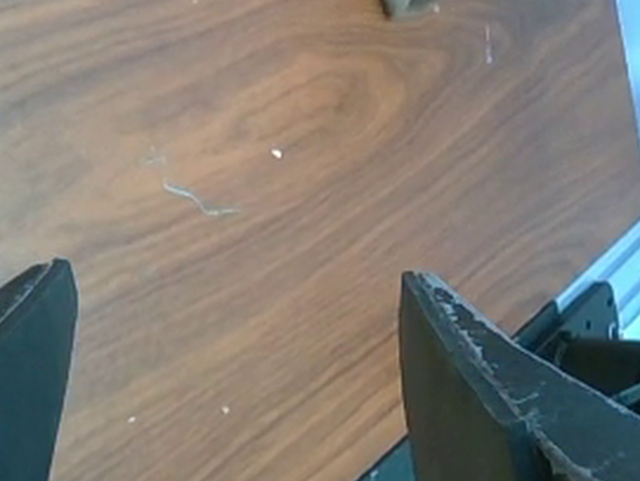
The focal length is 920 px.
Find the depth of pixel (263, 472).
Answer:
That's 40.1 cm.
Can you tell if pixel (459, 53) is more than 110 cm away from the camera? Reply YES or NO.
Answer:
NO
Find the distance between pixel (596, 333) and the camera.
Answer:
It's roughly 65.2 cm from the lens.
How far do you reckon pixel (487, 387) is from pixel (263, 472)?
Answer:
Straight line: 31.8 cm.
